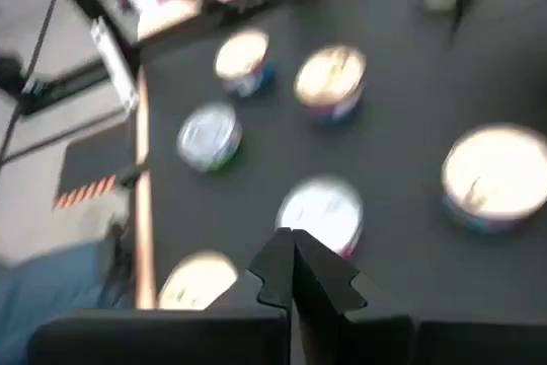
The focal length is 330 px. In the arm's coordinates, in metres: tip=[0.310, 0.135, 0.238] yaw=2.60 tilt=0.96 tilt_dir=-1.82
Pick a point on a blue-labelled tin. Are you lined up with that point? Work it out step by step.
Blue-labelled tin: at (242, 66)
Going straight down, the gripper lands at: (374, 331)
Gap right in the picture ≈ -0.124 m
Gap up in the picture ≈ 0.364 m
Picture right, in the arm's axes = (cos(yaw), sin(yaw)) = (cos(2.60), sin(2.60)) = (-0.857, 0.516)
Picture up, in the arm's axes = (-sin(yaw), cos(yaw)) = (-0.516, -0.857)
Move = gap right × picture right + gap up × picture up = -0.124 × (-0.857, 0.516) + 0.364 × (-0.516, -0.857) = (-0.082, -0.376) m
Target = tip + move = (0.310, 0.135) + (-0.082, -0.376) = (0.228, -0.241) m
Distance to move = √((-0.082)² + (-0.376)²) = 0.385 m
Lined up (within 0.02 m)? 0.385 ≥ 0.02, so no
